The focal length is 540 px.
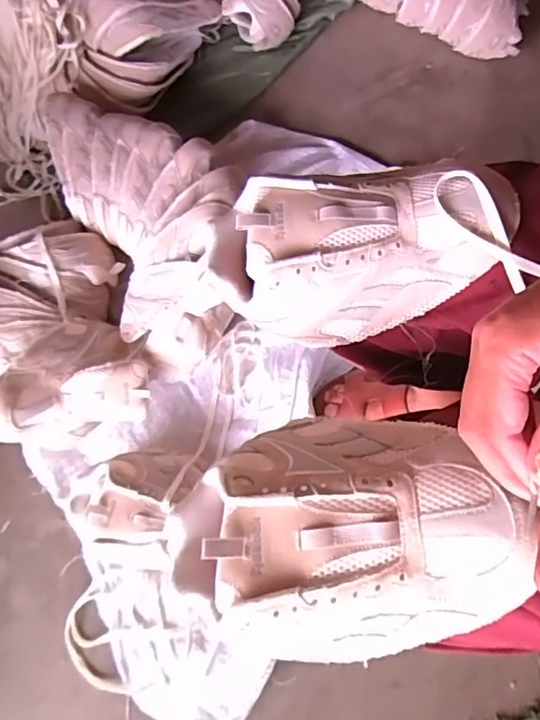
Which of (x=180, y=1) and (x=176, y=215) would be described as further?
(x=180, y=1)

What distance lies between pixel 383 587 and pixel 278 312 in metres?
0.20

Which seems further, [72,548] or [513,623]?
[72,548]

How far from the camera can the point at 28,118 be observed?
94.9 cm

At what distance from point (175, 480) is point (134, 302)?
257 millimetres

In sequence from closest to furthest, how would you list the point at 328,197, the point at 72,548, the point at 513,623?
the point at 513,623, the point at 328,197, the point at 72,548

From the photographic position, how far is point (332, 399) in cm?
81.6

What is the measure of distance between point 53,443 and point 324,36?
88.9cm

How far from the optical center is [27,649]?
0.89 meters

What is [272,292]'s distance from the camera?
1.282 feet

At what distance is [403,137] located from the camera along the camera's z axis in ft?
3.04

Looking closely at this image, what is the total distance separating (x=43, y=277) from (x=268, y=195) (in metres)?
0.57

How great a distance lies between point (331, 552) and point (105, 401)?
0.52 meters

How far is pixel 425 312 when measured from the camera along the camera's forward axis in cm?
41.0

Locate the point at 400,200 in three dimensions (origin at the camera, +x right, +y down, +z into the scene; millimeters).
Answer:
(99, -122, 382)

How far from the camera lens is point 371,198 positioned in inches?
15.15

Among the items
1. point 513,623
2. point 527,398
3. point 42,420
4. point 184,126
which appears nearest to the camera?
point 527,398

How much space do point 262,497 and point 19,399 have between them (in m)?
0.53

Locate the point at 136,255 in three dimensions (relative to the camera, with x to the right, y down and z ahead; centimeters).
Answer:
(-19.2, -16.4, 82.8)

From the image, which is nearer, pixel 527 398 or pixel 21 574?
pixel 527 398

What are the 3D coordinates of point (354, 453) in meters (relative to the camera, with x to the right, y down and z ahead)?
(0.060, 0.059, 0.373)

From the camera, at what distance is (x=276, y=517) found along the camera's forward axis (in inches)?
14.03

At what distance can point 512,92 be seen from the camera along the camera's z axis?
0.90 m
